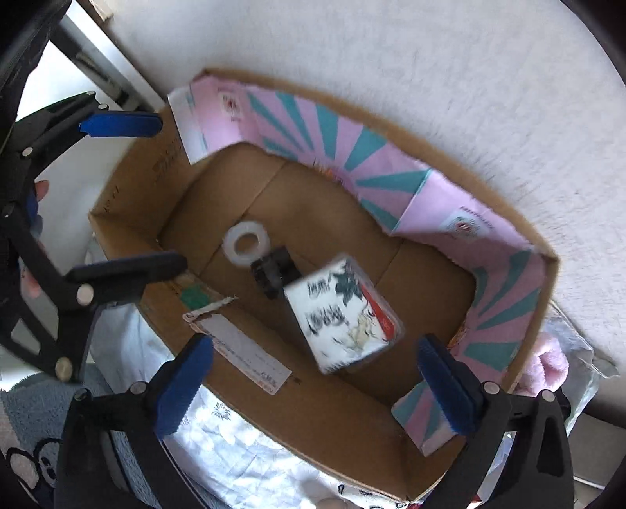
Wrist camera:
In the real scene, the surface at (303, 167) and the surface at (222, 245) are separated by 4.0 inches, point to point.
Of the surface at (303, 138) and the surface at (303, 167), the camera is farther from the surface at (303, 167).
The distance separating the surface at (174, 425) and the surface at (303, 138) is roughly 7.5 inches.
